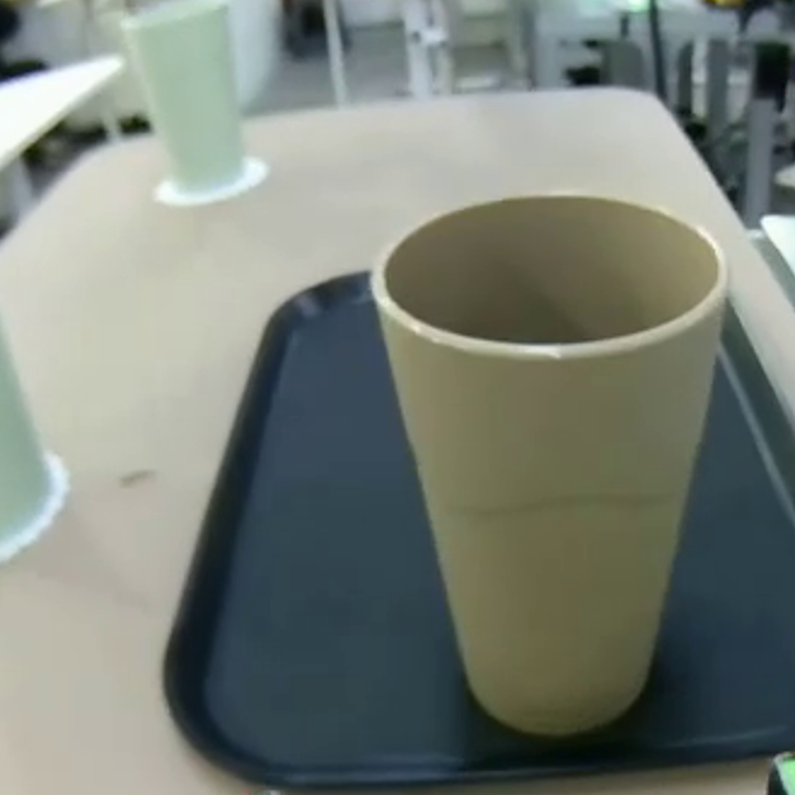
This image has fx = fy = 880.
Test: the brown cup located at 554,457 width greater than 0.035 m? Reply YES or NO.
YES
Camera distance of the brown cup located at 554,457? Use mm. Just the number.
195
